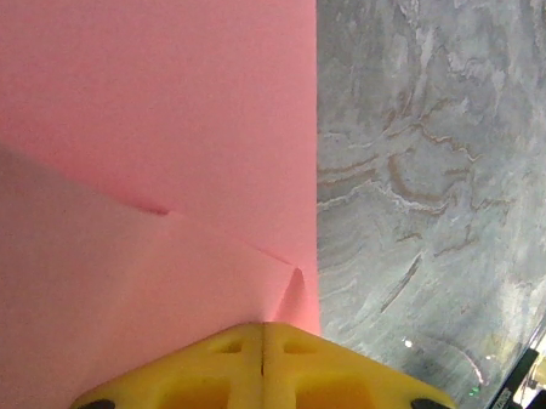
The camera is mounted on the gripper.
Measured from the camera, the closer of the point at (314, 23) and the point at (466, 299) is the point at (314, 23).
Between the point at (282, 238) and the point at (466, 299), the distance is 158 mm.
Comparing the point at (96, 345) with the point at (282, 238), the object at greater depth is the point at (282, 238).
